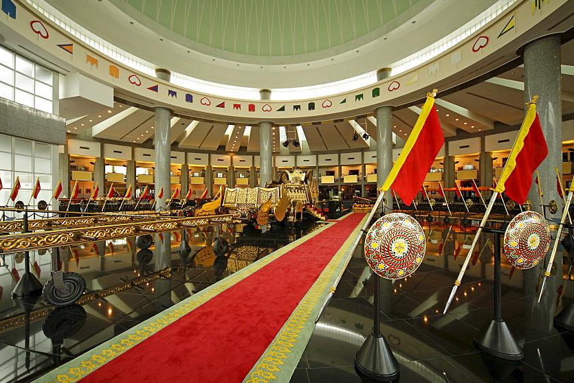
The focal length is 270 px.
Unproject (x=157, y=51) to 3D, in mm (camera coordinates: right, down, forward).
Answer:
(-7292, -7869, 14772)

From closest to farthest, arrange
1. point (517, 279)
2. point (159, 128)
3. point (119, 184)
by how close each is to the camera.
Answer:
point (517, 279), point (159, 128), point (119, 184)

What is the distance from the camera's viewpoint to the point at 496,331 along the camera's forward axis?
1.93 metres

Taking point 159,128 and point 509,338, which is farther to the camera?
point 159,128

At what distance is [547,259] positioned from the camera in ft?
16.3

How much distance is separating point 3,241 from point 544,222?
4340mm

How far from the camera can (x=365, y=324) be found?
2.34 m

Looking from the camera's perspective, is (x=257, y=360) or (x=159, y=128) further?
(x=159, y=128)

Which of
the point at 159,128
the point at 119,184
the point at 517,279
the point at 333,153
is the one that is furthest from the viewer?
the point at 333,153

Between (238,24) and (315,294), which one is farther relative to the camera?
(238,24)

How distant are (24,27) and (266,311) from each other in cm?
1184

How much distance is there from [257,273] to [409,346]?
86.6 inches

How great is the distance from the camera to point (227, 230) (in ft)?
29.2

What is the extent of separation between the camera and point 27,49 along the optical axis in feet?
29.0

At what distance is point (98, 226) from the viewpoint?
2.81m

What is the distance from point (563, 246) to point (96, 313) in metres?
8.69

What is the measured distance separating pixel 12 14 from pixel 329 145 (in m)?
24.6

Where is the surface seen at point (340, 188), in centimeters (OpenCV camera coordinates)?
(576, -32, 2961)

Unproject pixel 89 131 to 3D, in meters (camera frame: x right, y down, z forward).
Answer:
(-16.18, -4.89, 21.07)

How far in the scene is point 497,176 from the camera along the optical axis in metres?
22.3

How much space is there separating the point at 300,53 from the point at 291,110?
12.5ft

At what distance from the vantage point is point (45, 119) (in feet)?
31.7

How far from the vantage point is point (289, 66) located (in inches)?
718
